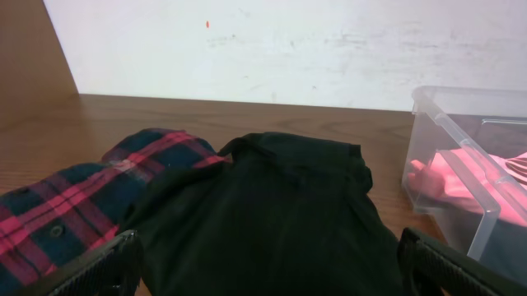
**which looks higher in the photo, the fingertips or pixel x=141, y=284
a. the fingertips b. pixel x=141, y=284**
a

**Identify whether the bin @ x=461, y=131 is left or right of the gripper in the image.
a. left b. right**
b

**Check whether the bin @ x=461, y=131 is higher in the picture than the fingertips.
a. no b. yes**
b

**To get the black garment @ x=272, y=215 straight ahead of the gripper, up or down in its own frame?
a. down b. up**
a

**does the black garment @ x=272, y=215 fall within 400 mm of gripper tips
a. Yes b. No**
a

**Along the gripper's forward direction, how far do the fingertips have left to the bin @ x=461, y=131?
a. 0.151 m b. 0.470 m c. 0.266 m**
a

